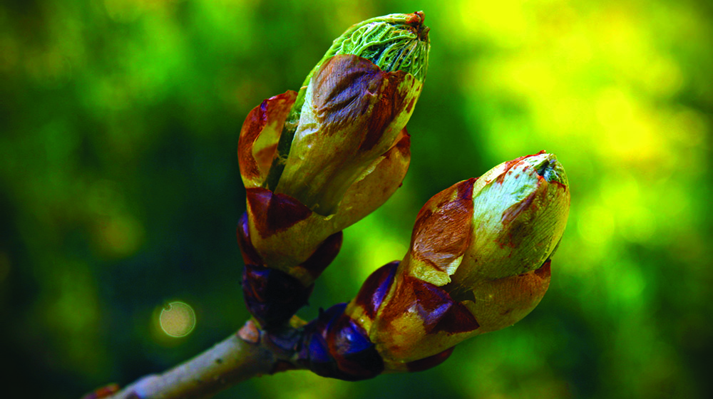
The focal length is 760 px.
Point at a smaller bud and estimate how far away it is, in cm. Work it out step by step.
Pixel: (468, 263)
Endpoints: (378, 350), (564, 173)
Apparent span = √((564 − 378)² + (350 − 173)²) = 257 px
Actual span ≈ 2.0 cm
Distance from the camera = focal length × actual span / apparent span = 760 × 2.0 / 257 = 5.9 cm
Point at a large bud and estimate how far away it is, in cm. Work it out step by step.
Pixel: (332, 144)
Endpoints: (247, 290), (409, 14)
Apparent span = √((409 − 247)² + (290 − 14)²) = 320 px
Actual span ≈ 2.6 cm
Distance from the camera = focal length × actual span / apparent span = 760 × 2.6 / 320 = 6.2 cm
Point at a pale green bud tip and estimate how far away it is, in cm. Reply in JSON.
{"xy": [388, 43], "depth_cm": 5.9}
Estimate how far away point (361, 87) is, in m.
0.058
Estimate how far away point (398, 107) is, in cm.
5.9
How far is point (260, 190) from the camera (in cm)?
6.5
